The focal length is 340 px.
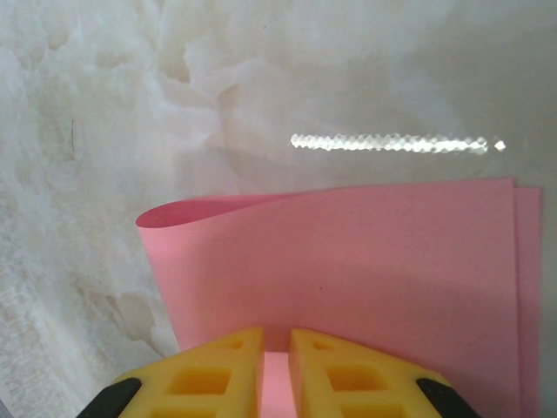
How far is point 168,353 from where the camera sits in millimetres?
138

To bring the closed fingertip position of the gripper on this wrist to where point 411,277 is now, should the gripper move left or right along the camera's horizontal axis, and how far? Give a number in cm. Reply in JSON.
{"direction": "right", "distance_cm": 2.5}

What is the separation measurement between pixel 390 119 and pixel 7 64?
191 millimetres

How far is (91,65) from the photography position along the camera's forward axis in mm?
120

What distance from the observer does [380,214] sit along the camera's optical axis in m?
0.068

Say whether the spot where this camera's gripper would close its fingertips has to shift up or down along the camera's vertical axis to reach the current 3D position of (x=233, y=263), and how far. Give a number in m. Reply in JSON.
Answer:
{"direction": "up", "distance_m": 0.021}

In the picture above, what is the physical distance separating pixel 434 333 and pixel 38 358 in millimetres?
319

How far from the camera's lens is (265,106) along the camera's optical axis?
0.079m

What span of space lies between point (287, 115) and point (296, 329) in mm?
52

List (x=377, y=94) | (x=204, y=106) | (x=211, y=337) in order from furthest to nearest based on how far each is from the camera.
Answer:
(x=211, y=337) > (x=204, y=106) > (x=377, y=94)

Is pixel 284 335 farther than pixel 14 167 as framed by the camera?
No

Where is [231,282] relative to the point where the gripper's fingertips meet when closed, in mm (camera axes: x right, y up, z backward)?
(-14, 15, -4)

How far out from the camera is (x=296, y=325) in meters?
0.088

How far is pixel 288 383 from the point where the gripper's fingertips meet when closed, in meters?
0.014

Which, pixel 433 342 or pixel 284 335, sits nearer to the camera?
pixel 433 342

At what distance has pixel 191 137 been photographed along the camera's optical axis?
0.097 meters

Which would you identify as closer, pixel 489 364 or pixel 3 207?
pixel 489 364

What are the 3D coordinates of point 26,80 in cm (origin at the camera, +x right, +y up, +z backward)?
(-11.7, 6.1, -15.6)

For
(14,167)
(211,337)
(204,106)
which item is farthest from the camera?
(14,167)

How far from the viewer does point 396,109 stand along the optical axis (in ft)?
0.203

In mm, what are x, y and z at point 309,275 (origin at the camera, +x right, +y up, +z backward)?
(7, -15, -81)

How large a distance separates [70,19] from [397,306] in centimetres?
14.2

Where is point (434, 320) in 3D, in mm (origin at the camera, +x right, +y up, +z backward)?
(31, -21, -67)

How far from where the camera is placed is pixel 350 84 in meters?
0.066

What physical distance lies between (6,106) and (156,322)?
5.72 inches

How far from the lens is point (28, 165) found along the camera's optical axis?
18.2 centimetres
